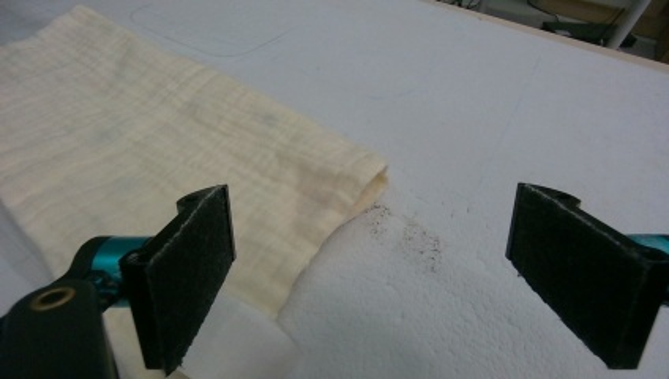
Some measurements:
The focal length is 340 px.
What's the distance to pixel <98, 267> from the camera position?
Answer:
approximately 7.0 centimeters
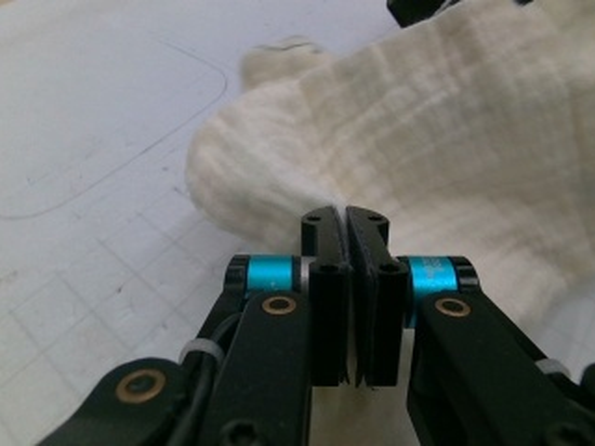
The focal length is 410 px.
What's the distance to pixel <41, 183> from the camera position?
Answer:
approximately 19.2 centimeters
